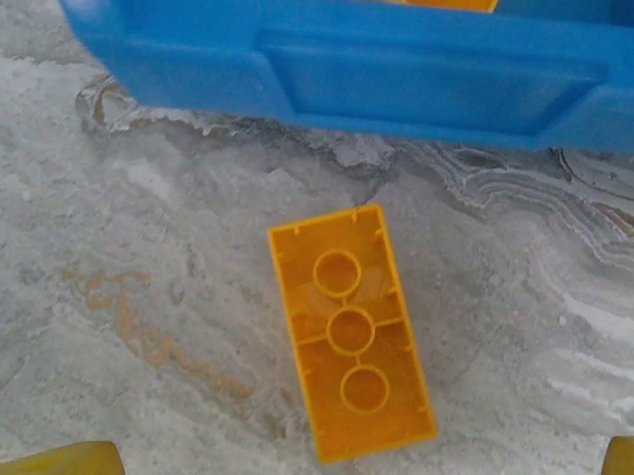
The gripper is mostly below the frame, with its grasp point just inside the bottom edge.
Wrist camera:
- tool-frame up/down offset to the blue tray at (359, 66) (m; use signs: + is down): -0.07
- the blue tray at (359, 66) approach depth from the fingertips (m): 0.05
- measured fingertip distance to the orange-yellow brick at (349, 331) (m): 0.04
